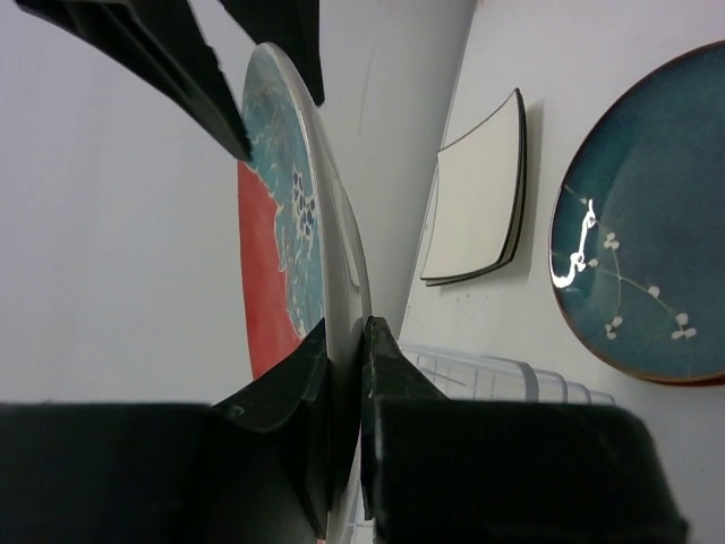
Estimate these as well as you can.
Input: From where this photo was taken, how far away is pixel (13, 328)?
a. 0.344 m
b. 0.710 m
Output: b.
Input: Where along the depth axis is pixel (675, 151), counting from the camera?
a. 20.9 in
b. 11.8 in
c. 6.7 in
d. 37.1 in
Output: b.
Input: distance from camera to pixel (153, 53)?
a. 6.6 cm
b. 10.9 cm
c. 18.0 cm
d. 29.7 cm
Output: c.
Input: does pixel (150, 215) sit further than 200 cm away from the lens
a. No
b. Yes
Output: a.
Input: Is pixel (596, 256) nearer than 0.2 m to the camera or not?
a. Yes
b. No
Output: b.
